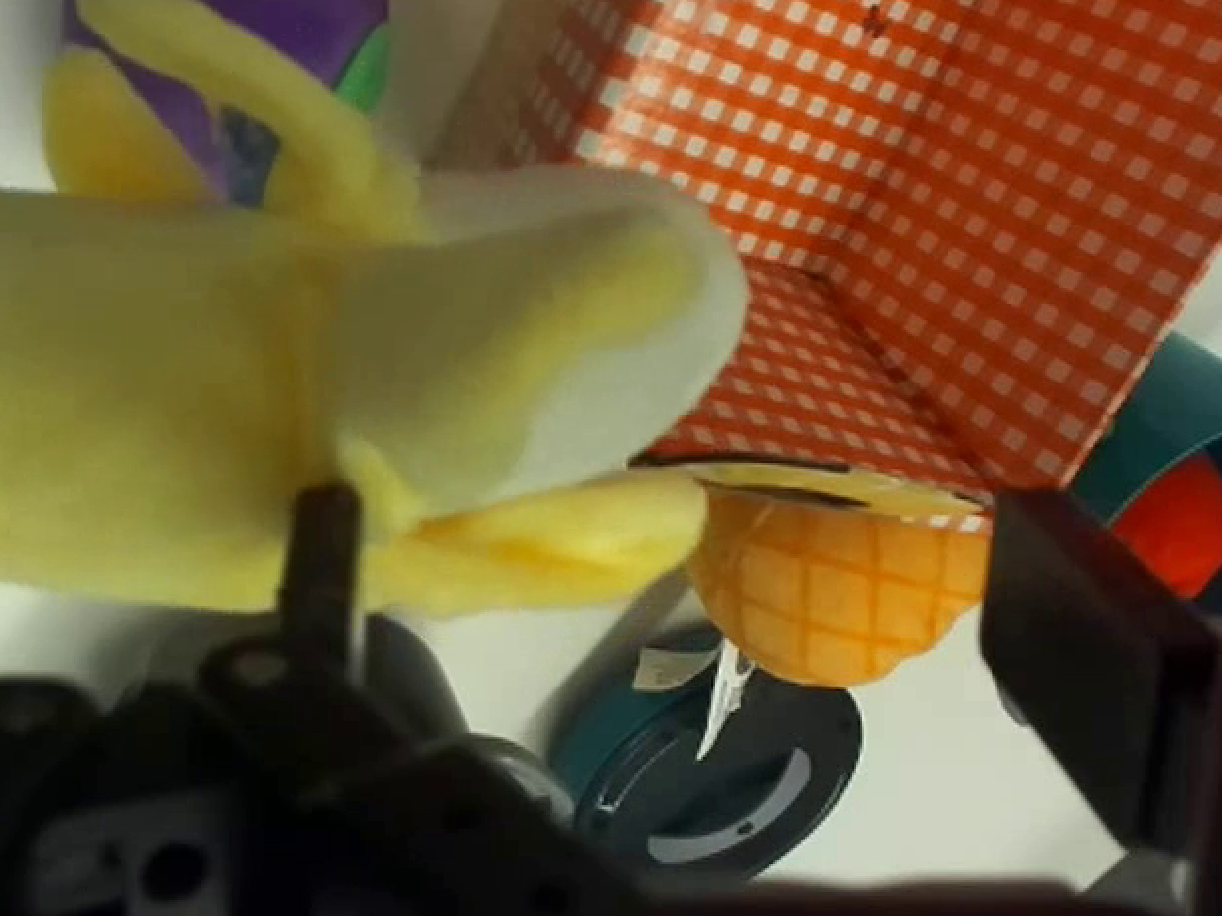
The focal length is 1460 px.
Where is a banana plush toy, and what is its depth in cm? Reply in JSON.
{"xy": [60, 374], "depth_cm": 15.9}
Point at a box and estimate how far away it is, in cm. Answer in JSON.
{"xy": [978, 155], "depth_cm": 40.4}
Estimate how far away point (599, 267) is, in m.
0.160
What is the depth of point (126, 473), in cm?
16.0
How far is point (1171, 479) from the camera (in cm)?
45.2
